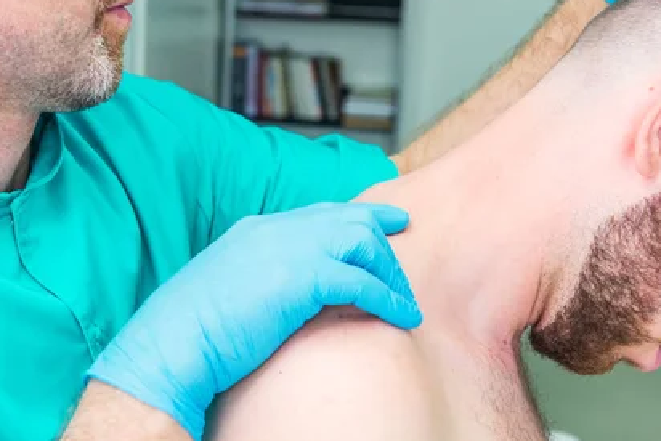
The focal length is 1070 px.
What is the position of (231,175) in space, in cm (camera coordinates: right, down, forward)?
(-13, -6, 138)

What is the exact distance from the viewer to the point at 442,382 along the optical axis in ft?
3.00

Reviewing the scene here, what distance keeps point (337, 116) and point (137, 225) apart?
3.04 meters

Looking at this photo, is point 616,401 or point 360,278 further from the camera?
point 616,401

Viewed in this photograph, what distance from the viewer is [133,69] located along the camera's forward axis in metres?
1.71

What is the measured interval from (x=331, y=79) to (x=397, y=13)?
360mm

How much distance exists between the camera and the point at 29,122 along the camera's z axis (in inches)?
43.4

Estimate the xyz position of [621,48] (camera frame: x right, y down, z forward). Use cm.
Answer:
(26, -16, 99)

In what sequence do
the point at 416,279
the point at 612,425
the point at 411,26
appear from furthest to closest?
the point at 411,26 > the point at 612,425 > the point at 416,279

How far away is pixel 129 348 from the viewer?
36.6 inches

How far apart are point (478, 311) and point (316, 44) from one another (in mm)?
3421

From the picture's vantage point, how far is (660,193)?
3.17ft

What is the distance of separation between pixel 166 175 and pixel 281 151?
186 millimetres

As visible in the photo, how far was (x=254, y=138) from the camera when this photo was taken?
1.40 meters

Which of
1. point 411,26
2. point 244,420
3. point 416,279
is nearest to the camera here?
point 244,420

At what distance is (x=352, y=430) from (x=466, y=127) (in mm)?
676

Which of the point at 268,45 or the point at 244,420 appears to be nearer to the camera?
the point at 244,420

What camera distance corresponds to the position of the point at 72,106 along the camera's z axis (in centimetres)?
109

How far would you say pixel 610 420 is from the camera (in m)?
3.29

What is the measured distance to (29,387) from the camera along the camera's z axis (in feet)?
3.47

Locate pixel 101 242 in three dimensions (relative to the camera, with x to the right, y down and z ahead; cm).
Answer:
(-25, 2, 117)

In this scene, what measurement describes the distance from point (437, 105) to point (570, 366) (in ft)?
9.38

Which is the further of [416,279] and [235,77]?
[235,77]
